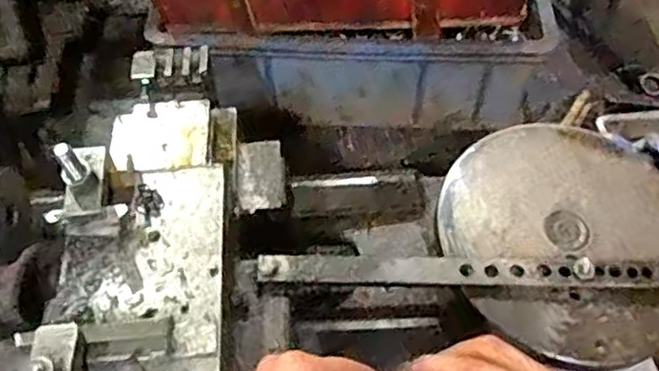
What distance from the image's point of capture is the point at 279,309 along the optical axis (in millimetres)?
502

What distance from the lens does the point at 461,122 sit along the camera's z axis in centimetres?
74.2

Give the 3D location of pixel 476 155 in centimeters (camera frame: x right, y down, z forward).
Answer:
(12.0, -2.7, 55.4)

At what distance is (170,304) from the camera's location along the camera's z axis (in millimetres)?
446

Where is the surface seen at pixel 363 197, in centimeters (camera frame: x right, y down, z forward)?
(2.8, 0.8, 57.1)

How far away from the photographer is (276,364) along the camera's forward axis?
33.1 cm

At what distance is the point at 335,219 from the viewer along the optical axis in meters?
0.58

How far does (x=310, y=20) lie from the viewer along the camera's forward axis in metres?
0.63

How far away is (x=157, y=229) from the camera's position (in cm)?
47.3

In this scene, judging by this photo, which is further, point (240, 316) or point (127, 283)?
point (240, 316)

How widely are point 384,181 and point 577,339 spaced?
0.18m

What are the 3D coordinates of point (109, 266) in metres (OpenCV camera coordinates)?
(-0.154, 0.056, 0.460)

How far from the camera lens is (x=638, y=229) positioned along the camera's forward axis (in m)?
0.53

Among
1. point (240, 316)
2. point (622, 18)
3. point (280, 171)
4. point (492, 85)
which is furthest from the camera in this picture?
point (622, 18)

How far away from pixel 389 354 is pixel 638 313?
179 millimetres

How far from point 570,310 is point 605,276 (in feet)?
0.12

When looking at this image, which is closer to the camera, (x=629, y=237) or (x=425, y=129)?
(x=629, y=237)

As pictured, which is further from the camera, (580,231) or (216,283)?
(580,231)

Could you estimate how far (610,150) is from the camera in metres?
0.56

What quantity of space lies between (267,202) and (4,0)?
1.060 feet

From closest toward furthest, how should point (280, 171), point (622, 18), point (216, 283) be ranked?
point (216, 283) → point (280, 171) → point (622, 18)

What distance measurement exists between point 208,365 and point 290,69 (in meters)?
0.35

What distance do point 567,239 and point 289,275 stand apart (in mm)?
215
